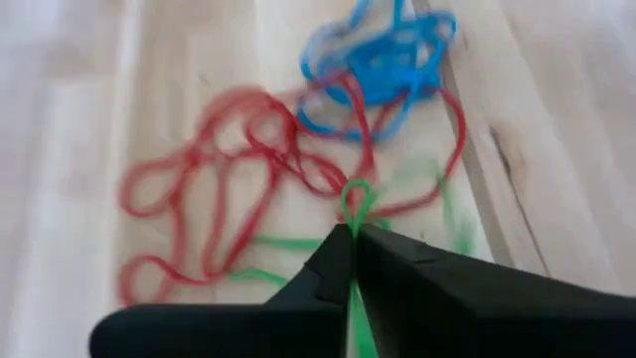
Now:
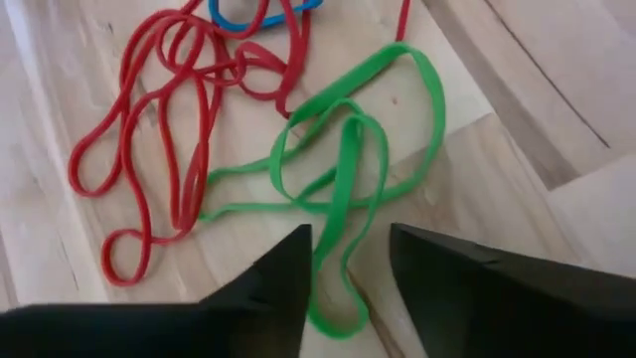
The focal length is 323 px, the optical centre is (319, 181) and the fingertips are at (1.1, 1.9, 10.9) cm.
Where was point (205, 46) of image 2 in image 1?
[281, 132]
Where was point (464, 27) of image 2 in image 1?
[490, 197]
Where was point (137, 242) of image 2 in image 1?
[161, 272]
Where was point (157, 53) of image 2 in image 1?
[241, 125]
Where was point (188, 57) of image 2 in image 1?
[266, 139]
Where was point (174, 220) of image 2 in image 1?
[202, 267]
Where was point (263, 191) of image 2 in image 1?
[293, 269]
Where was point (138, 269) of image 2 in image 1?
[153, 298]
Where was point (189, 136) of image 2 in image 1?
[244, 197]
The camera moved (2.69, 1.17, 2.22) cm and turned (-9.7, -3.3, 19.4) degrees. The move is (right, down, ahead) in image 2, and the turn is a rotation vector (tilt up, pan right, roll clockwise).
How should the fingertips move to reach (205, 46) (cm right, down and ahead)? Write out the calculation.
In image 1: (281, 132)
Lens distortion: small
Without the rotation = (281, 132) rotated by (9.7, 3.3, -19.4) degrees = (274, 89)
Disparity in x = 274 - 205 = 69 px
Pixels from centre = 274 - 319 = -45 px
Depth = (focal length * move right - pixels from centre * move ahead) / disparity = (323 * 2.69 - (-45) * 2.22) / 69 = (868.87 - (-99.9)) / 69 = 968.77 / 69 = 14.0 cm
Right of the camera = (x - centre x) * depth / focal length = (205 - 319) * 14.0 / 323 = -4.9 cm
Down from the camera = (y - centre y) * depth / focal length = (46 - 181) * 14.0 / 323 = -5.9 cm
Offset = (right, down, depth) - fingertips = (-4.9, -5.9, 14.0) - (1.1, 1.9, 10.9) = (-6.0, -7.8, 3.1) cm
If I closed now, would that point be between the fingertips? no
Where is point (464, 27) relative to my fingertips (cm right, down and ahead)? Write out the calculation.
In image 1: (490, 197)
Lens distortion: small
Without the rotation = (490, 197) rotated by (9.7, 3.3, -19.4) degrees = (504, 78)
Disparity in y = 78 - 27 = 51 px
Pixels from centre = 78 - 181 = -103 px
Depth = (focal length * move down - pixels from centre * move ahead) / disparity = (323 * 1.17 - (-103) * 2.22) / 51 = (377.91 - (-228.66)) / 51 = 606.57 / 51 = 11.9 cm
Right of the camera = (x - centre x) * depth / focal length = (464 - 319) * 11.9 / 323 = 5.3 cm
Down from the camera = (y - centre y) * depth / focal length = (27 - 181) * 11.9 / 323 = -5.7 cm
Offset = (right, down, depth) - fingertips = (5.3, -5.7, 11.9) - (1.1, 1.9, 10.9) = (4.2, -7.6, 1.0) cm
If I closed now, would that point be between the fingertips? no
